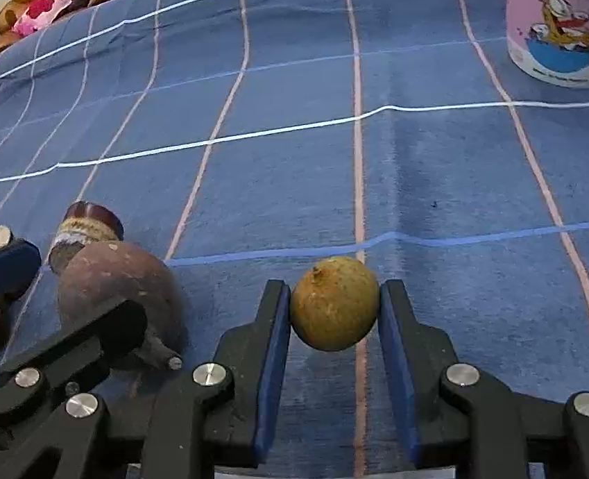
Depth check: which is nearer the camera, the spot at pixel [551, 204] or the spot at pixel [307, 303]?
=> Looks like the spot at pixel [307, 303].
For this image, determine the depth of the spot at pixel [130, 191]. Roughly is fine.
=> Close to 24 centimeters.
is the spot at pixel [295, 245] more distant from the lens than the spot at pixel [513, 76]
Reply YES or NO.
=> NO.
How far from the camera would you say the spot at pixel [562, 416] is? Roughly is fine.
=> Roughly 7 centimeters from the viewpoint.
